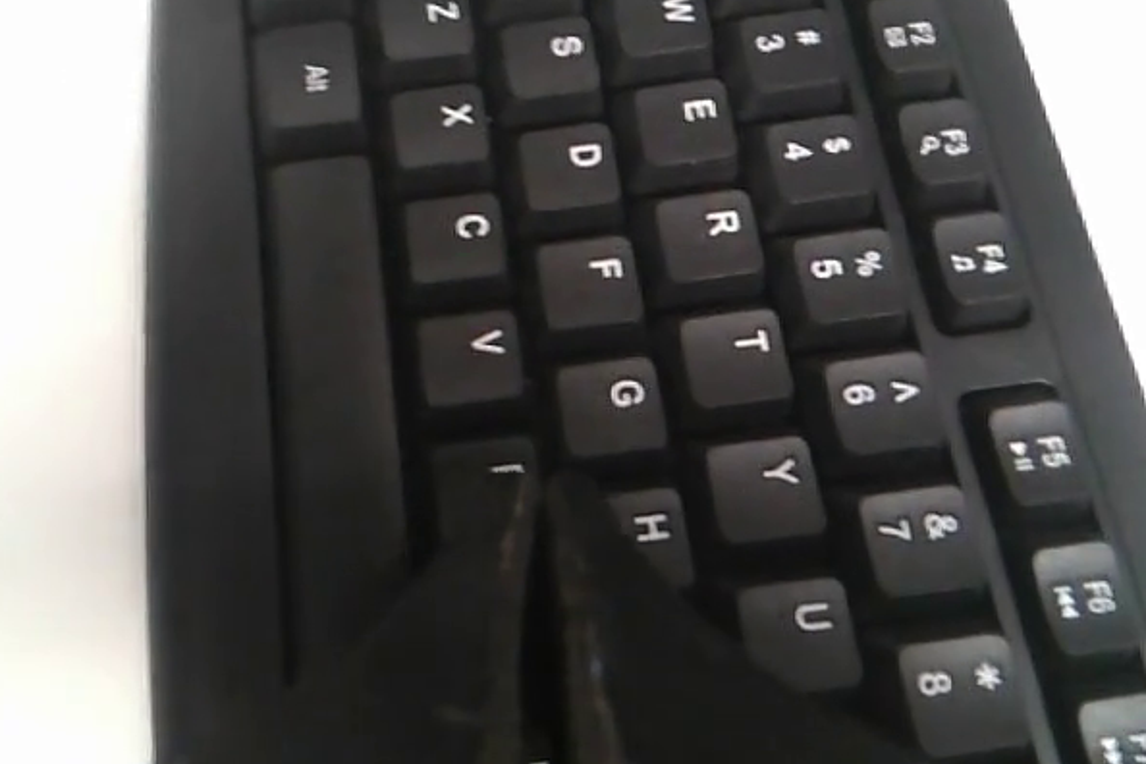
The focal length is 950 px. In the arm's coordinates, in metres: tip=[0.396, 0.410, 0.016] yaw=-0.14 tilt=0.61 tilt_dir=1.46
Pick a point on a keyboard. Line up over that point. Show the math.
Keyboard: pixel (685, 112)
Going straight down, the gripper lands at: (539, 589)
Error right in the image ~ 0.022 m
Error up in the image ~ 0.072 m
Image right, in the arm's axes = (cos(yaw), sin(yaw)) = (cos(-0.14), sin(-0.14)) = (0.990, -0.140)
Image up, in the arm's axes = (-sin(yaw), cos(yaw)) = (0.140, 0.990)
Move = error right * image right + error up * image up = 0.022 * (0.990, -0.140) + 0.072 * (0.140, 0.990) = (0.032, 0.068) m
Goal = tip + move = (0.396, 0.410) + (0.032, 0.068) = (0.428, 0.478) m
Distance to move = sqrt(0.032**2 + 0.068**2) = 0.075 m
Lined up to begin with (within 0.02 m)? 0.075 >= 0.02, so no
